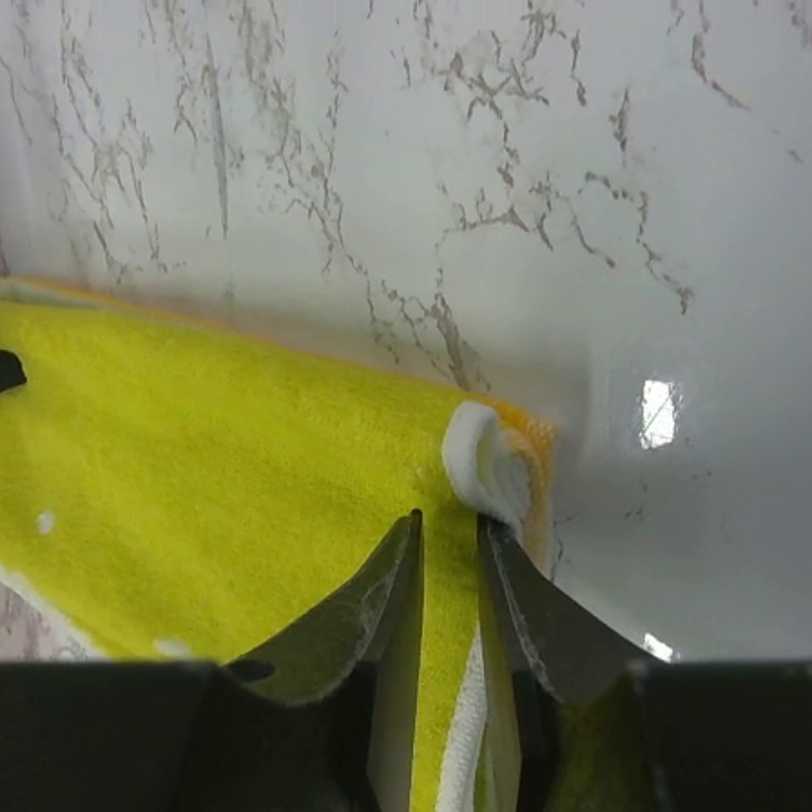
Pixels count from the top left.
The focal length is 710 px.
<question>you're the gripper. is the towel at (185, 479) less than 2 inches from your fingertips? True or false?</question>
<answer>false</answer>
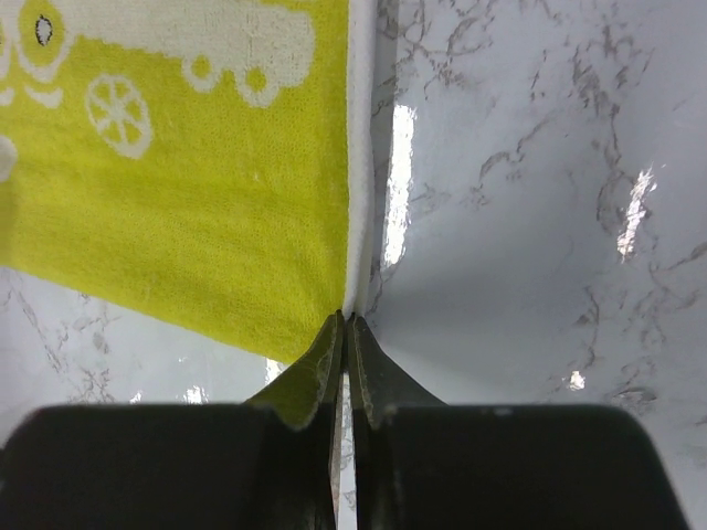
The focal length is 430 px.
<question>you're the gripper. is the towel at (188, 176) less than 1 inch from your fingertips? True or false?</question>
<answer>false</answer>
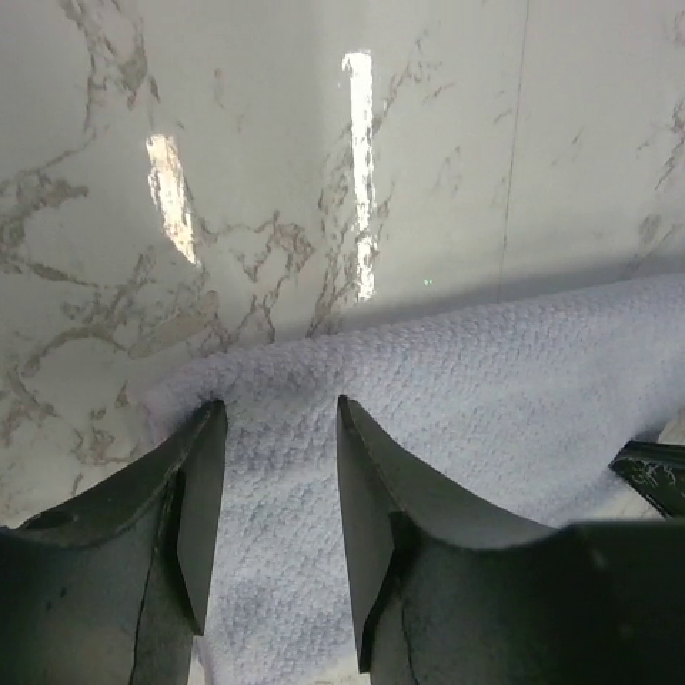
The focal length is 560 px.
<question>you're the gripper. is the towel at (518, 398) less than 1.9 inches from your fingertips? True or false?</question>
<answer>false</answer>
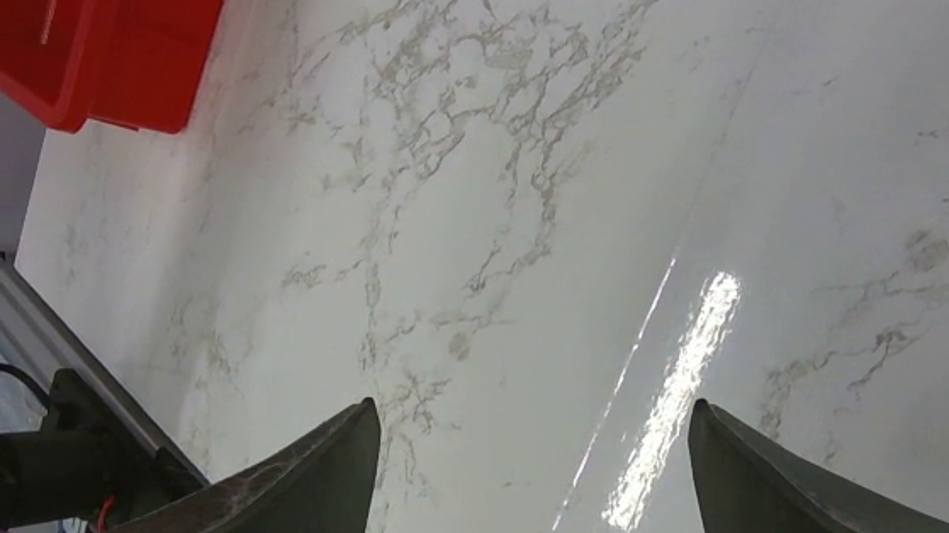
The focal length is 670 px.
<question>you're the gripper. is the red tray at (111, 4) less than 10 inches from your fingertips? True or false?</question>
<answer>false</answer>
